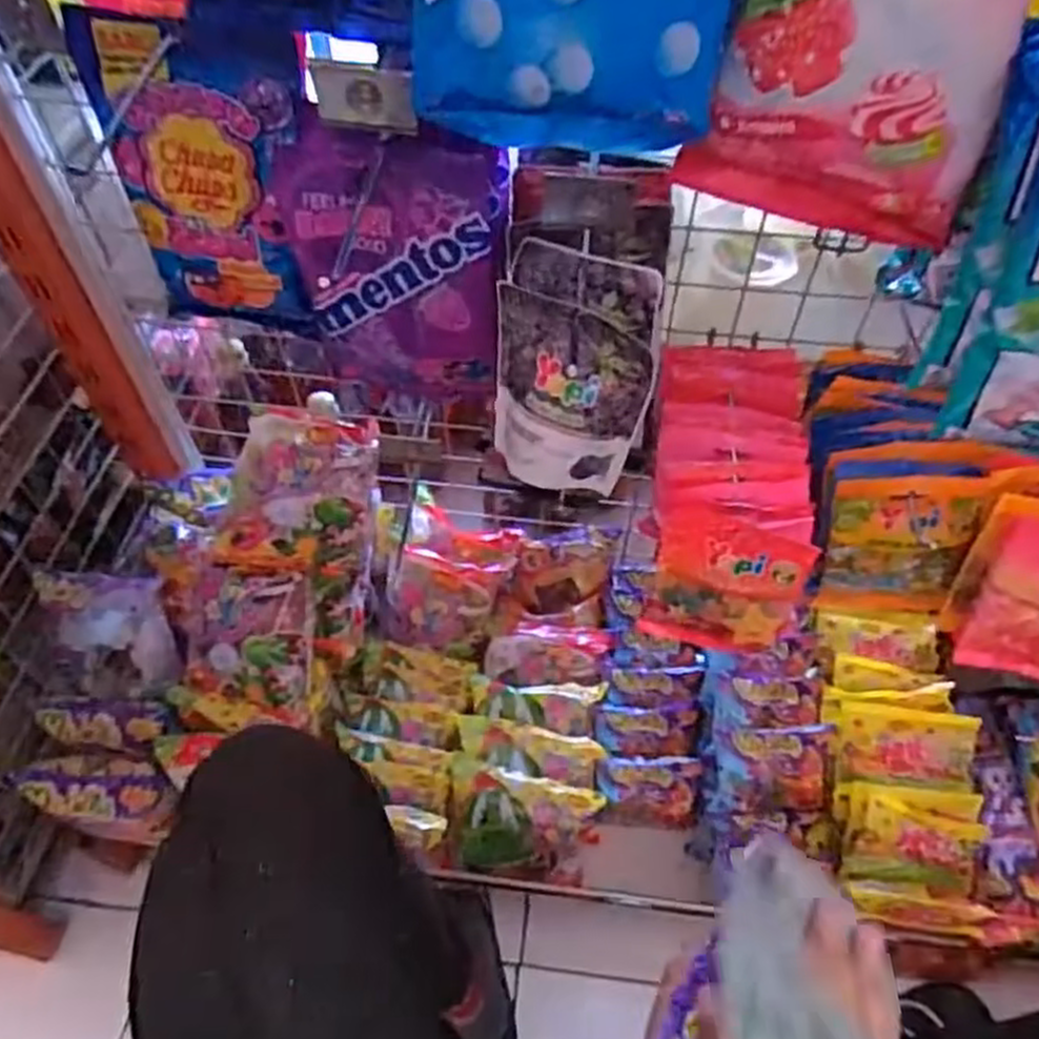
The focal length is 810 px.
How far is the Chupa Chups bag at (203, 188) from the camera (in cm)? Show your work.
Edge pixels: (169, 27), (171, 310)
Real span ≈ 18.7 cm
Span in pixels = √((171 - 169)² + (310 - 27)²) = 283 px
Depth = focal length × real span / span in pixels = 810 × 18.7 / 283 = 53.5 cm
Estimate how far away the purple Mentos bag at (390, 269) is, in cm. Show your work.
Edge pixels: (429, 130), (429, 397)
Real span ≈ 17.9 cm
Span in pixels = 397 - 130 = 267 px
Depth = focal length × real span / span in pixels = 810 × 17.9 / 267 = 54.3 cm
